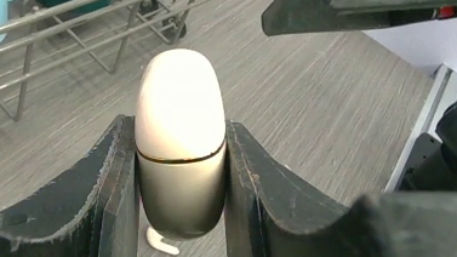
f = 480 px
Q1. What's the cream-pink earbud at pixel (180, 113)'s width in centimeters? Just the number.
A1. 2.1

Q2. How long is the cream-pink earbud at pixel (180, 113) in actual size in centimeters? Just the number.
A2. 4.8

